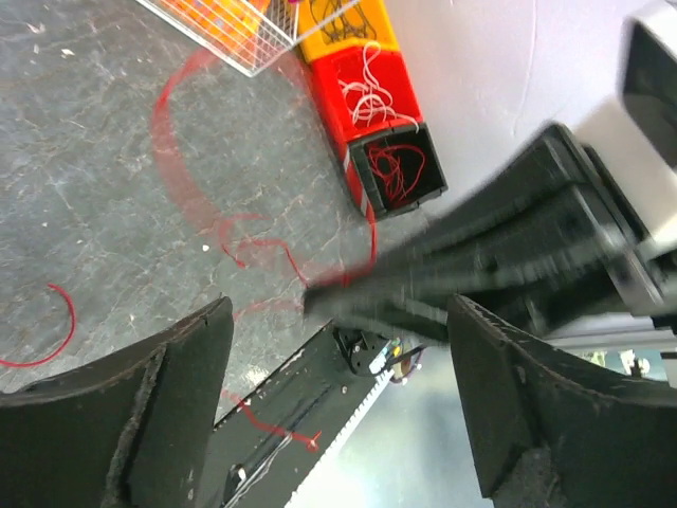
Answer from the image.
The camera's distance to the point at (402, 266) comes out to 18 cm.
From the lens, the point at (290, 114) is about 55 cm away.
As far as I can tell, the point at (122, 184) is 36 cm from the camera.
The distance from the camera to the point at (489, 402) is 11 cm.
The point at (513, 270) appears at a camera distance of 16 cm.
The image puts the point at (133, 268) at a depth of 36 cm.
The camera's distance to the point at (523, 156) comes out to 16 cm.
